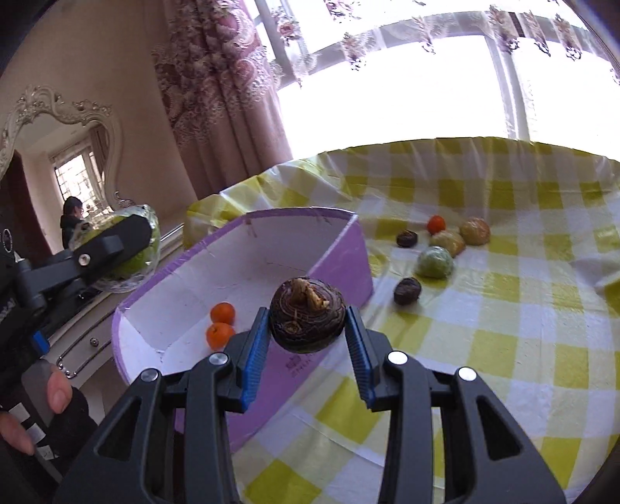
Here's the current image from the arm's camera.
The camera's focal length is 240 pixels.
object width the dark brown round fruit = 36 mm
